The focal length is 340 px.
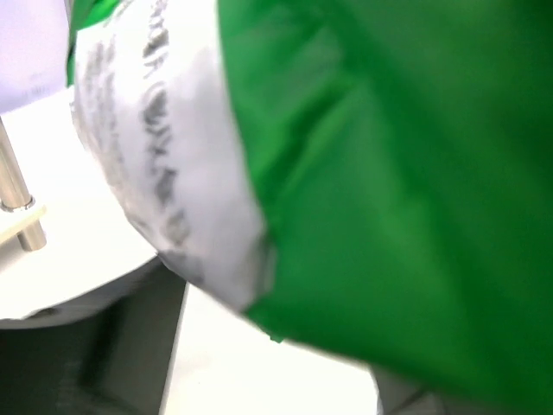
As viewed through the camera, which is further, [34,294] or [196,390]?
[34,294]

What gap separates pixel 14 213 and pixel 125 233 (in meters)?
0.122

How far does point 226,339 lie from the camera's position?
362 mm

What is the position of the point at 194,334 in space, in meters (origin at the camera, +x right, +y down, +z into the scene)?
(-0.089, 0.132, 0.359)

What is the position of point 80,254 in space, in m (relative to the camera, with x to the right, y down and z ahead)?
(-0.237, 0.053, 0.402)

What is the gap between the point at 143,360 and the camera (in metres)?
0.085

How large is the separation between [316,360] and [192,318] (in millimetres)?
144

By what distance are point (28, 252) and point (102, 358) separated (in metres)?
0.414

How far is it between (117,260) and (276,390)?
0.238 metres

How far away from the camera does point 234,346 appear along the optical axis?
0.358 m

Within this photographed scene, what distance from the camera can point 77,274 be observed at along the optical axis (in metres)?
0.382

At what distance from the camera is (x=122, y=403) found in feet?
0.247

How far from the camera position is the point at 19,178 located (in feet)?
1.111

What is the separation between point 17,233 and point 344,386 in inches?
15.71

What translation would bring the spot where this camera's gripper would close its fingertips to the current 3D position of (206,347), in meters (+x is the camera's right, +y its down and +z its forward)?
(-0.072, 0.124, 0.201)

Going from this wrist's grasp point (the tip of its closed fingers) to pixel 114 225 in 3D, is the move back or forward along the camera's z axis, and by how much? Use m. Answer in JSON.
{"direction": "forward", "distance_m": 0.298}

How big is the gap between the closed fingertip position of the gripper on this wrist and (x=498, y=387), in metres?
0.103

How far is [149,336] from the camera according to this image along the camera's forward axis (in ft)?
0.295

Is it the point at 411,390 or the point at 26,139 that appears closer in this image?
the point at 411,390

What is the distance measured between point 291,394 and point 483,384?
0.318 meters

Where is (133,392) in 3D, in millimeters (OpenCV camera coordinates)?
(-35, 44, 80)

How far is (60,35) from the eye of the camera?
632 millimetres

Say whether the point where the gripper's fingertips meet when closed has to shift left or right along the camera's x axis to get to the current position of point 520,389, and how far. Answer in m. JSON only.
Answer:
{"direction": "right", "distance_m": 0.037}

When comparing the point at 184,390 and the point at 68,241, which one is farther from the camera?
the point at 68,241

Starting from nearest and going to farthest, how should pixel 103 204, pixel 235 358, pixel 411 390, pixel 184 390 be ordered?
pixel 411 390 → pixel 184 390 → pixel 235 358 → pixel 103 204

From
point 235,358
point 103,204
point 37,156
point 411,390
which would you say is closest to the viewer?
point 411,390

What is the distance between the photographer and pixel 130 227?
0.449 m
